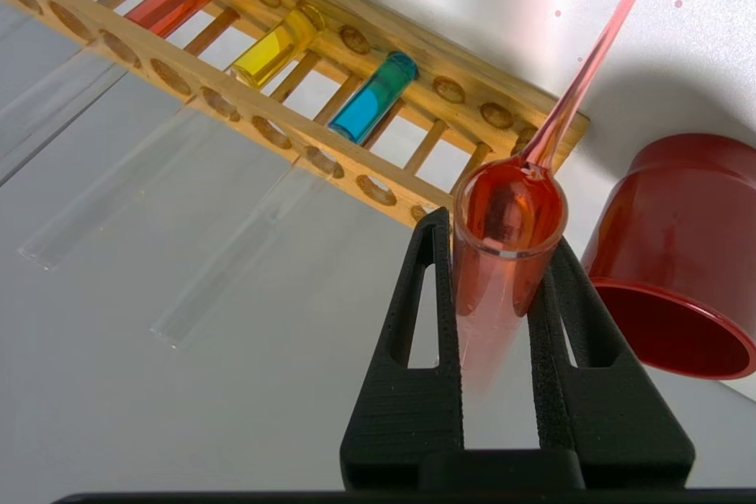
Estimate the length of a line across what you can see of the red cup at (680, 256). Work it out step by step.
Physical span ≈ 11.3 cm
Opposite edges: (660, 368), (704, 134)
Apparent span = √((704 − 660)² + (368 − 134)²) = 238 px
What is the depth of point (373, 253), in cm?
41.9
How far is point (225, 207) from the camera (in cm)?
41.4
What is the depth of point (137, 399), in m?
0.36
